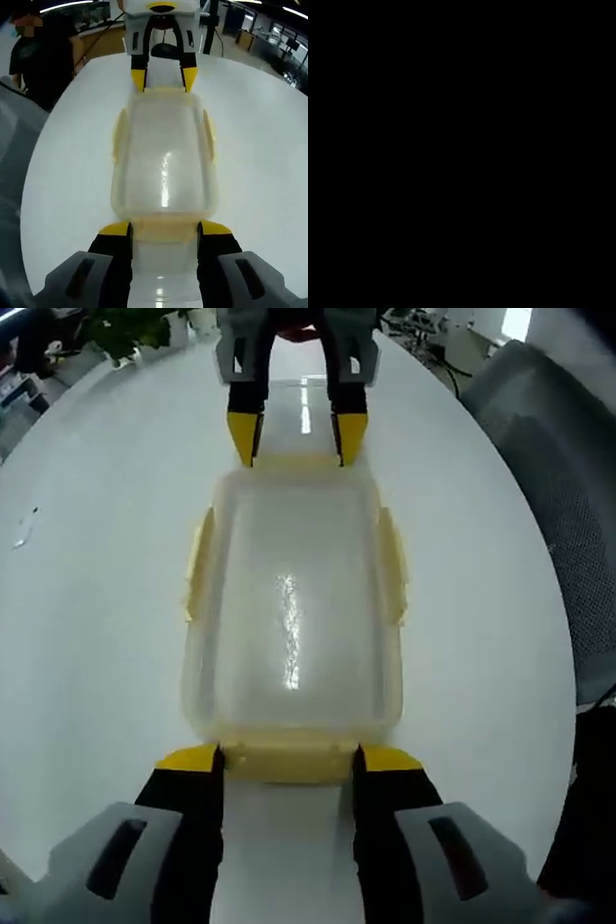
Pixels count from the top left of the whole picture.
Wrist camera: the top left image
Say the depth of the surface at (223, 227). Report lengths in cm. approximately 8.3 centimeters
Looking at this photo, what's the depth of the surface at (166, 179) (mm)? approximately 141 millimeters
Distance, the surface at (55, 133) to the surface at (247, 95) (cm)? approximately 39.9 centimeters
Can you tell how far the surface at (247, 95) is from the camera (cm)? approximately 23.3 centimeters
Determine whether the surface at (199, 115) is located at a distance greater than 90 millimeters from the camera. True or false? true
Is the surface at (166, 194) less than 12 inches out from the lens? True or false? true
